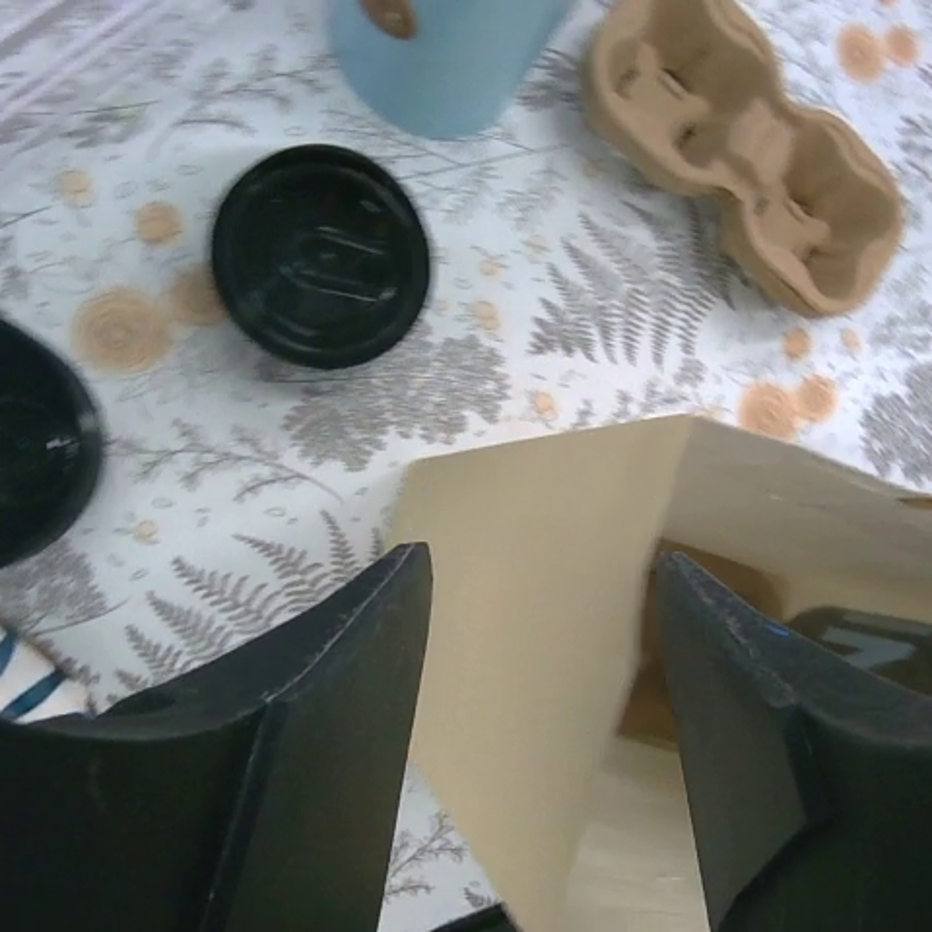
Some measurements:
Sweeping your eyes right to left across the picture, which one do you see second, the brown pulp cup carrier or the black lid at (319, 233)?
The black lid.

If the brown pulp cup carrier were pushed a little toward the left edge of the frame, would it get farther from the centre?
No.

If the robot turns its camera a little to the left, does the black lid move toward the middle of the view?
Yes.

